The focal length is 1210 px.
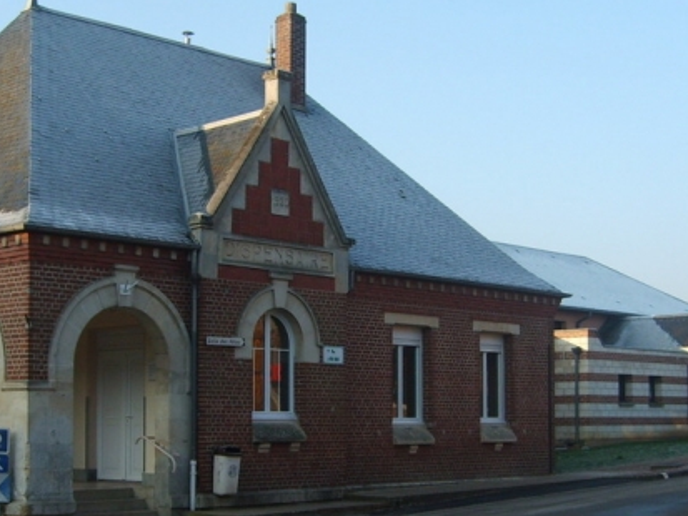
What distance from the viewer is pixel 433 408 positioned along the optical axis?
23.3 m

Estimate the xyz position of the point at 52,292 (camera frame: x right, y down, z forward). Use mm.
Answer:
(-4126, 490, 17334)

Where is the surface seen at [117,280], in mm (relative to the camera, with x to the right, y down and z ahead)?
(-3334, 337, 18001)

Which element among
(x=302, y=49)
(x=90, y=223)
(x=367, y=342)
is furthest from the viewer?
(x=302, y=49)

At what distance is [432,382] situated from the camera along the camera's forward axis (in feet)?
76.6

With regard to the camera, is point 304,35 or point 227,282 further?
point 304,35

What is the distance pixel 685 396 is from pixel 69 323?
26.4 metres

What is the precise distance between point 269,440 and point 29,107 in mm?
6555

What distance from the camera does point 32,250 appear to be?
56.3 ft

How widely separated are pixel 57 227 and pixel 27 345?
67.3 inches

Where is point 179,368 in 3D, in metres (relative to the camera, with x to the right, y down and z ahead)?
(-2.52, 1.70, 18.56)

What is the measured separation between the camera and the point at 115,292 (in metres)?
18.0

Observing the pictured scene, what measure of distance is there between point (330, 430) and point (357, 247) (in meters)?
3.58

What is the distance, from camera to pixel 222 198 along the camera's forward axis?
755 inches

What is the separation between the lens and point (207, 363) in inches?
743

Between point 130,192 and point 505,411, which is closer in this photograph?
point 130,192

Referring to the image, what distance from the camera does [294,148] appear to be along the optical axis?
2035 centimetres

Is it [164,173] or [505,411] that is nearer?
[164,173]

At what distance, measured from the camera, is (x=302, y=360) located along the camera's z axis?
20491 mm

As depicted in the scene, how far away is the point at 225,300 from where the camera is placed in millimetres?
19192

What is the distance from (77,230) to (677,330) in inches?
1327

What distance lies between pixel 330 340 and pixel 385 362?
1716 mm

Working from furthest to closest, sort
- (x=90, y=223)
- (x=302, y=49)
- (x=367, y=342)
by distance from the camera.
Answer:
(x=302, y=49), (x=367, y=342), (x=90, y=223)
